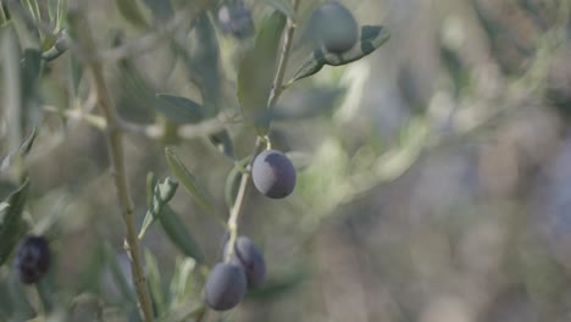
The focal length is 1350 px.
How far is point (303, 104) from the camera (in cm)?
43.6
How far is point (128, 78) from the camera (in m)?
0.47
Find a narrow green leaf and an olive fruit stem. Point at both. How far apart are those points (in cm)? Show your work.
Narrow green leaf: at (260, 71), depth: about 44.6 cm
Olive fruit stem: at (239, 203), depth: about 58.3 cm
Offset across the image: about 4.9 cm
Depth offset = 58.3 - 44.6 = 13.7 cm
Total distance = sqrt(offset across the image^2 + depth offset^2) = sqrt(4.9^2 + 13.7^2) = 14.5 cm
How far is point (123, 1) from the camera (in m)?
0.51
